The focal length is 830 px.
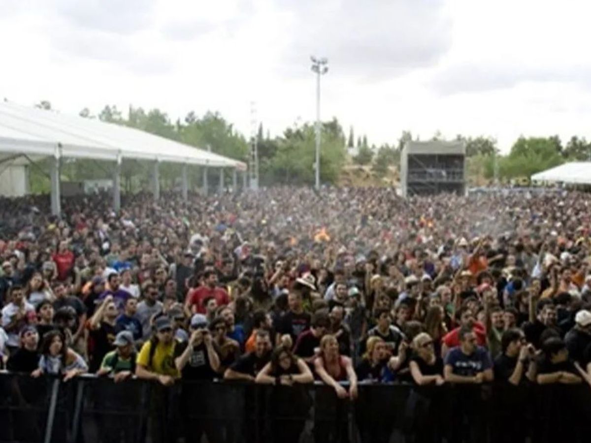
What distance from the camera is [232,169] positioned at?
56906mm

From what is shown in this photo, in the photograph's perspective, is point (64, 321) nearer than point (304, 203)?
Yes

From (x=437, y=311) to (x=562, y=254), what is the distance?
7201 mm

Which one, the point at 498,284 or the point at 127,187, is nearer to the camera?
the point at 498,284

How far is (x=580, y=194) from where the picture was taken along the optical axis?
51.5 metres

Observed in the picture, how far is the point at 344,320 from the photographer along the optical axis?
8.77m

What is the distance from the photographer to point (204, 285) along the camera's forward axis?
1001 centimetres

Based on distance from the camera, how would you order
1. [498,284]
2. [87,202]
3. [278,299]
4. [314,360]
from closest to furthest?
[314,360], [278,299], [498,284], [87,202]

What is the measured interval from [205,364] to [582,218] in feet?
74.6

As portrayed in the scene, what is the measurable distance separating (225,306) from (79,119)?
112 ft

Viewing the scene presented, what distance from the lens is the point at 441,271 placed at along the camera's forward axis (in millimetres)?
12258

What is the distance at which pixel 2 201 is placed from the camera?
27.4 meters

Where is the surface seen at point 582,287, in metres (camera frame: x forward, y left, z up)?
(10.85, -3.75, -0.87)

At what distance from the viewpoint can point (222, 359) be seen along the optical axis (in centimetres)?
704

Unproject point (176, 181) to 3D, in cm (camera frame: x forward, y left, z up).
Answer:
(7300, 1050, 353)

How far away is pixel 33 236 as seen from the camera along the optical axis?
56.8 feet

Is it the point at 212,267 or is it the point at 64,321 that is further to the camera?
the point at 212,267

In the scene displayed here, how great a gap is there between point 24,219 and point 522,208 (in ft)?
72.8

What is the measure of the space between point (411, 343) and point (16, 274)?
6.86m

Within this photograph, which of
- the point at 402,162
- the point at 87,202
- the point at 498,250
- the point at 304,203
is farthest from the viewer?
the point at 402,162

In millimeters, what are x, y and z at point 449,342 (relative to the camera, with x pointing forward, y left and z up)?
(7730, -1433, -1130)

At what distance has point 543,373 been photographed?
6621 mm

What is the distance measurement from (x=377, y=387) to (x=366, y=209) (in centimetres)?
2665
